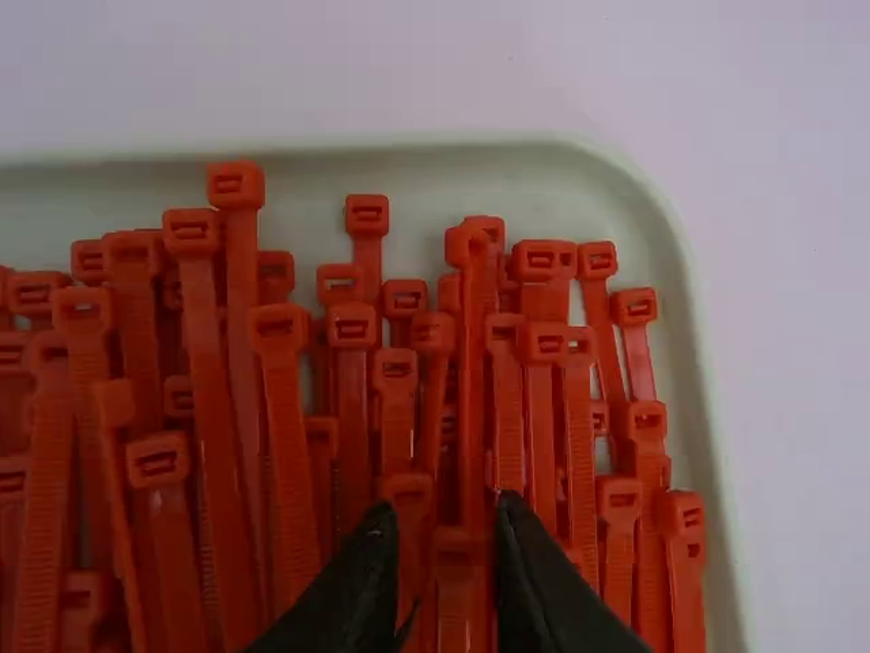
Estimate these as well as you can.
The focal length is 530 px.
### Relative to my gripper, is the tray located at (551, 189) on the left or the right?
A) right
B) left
A)

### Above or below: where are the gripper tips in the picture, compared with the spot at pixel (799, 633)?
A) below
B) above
B)

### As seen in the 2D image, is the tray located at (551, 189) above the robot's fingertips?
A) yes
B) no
A)

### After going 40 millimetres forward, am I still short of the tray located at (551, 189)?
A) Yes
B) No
A)

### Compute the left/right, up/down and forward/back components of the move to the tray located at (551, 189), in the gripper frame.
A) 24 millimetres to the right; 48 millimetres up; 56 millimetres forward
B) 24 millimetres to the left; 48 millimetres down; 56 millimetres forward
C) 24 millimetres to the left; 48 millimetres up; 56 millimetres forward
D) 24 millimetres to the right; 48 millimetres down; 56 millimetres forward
A)

